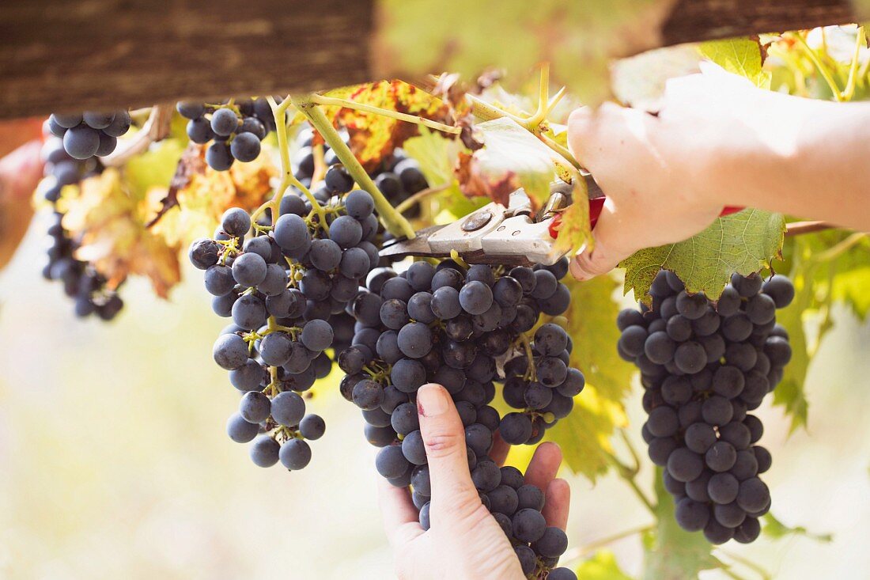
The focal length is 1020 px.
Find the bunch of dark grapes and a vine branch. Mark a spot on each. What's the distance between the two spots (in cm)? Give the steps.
Bunch of dark grapes: pixel (284, 311), depth ≈ 52.7 cm
Vine branch: pixel (353, 165), depth ≈ 56.7 cm
Offset in the image plane ≈ 8.7 cm
Depth offset = 56.7 - 52.7 = 4.0 cm
Distance = √(offset in the image plane² + depth offset²) = √(8.7² + 4.0²) = 9.6 cm
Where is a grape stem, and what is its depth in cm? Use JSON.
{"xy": [383, 112], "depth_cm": 52.8}
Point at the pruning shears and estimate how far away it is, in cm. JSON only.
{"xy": [505, 232], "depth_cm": 50.7}
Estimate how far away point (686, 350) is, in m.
0.619
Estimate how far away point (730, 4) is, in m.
0.364
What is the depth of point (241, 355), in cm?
53.0
